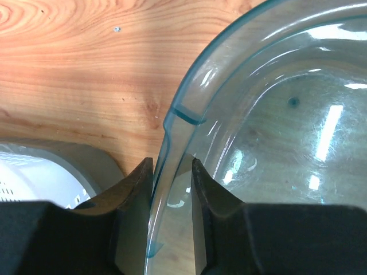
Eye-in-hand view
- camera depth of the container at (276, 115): 0.17m
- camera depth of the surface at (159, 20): 0.18m
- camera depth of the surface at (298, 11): 0.15m
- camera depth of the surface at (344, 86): 0.15m
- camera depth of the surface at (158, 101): 0.20m
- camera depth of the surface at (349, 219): 0.03m
